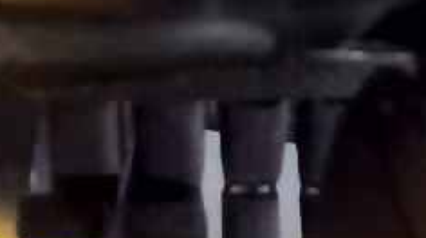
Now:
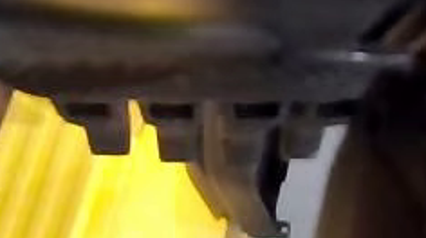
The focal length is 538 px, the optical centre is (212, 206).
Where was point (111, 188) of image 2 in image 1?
out of view
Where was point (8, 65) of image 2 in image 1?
on the gripper
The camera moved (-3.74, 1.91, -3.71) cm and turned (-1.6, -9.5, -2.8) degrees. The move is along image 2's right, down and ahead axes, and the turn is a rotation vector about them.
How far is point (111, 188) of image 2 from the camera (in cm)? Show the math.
In image 1: out of view, so can't triangulate
Estimated depth ≈ 20.7 cm
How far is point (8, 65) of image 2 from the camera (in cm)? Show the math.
In image 1: it moves with the camera, so can't triangulate
Estimated depth ≈ 5.8 cm
